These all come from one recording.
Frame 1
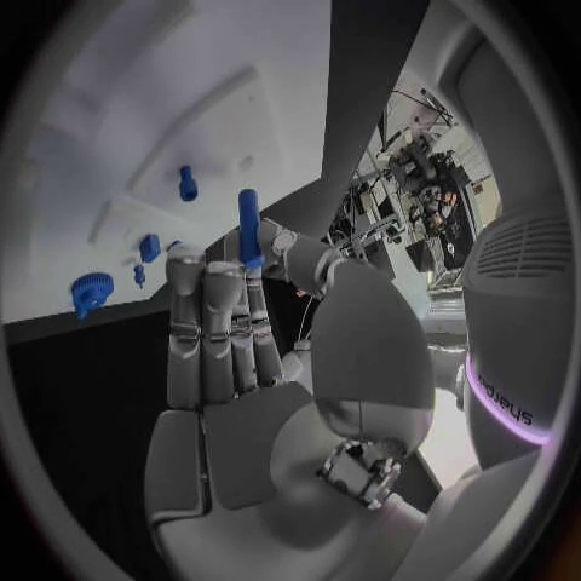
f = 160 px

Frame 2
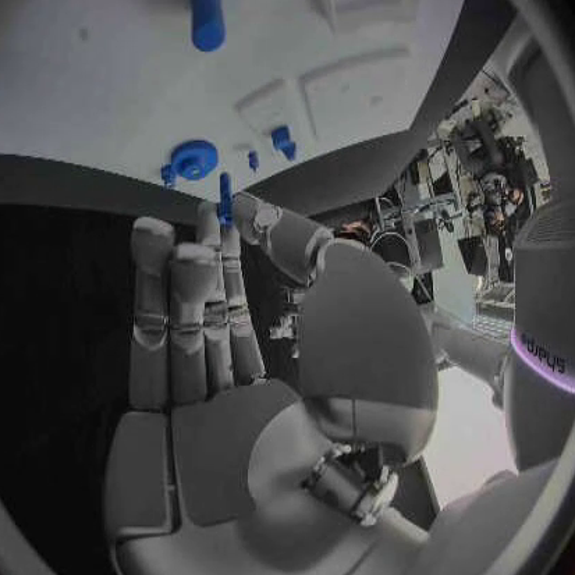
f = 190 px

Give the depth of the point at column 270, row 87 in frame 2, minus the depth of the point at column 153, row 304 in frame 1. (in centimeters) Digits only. -20.5
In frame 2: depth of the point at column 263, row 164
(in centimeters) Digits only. 27.8
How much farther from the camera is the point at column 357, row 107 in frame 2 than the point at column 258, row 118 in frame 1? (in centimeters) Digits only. 8.7
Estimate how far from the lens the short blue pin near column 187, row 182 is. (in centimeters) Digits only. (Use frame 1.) 9.4
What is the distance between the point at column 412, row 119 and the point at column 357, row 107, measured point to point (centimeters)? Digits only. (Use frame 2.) 12.4
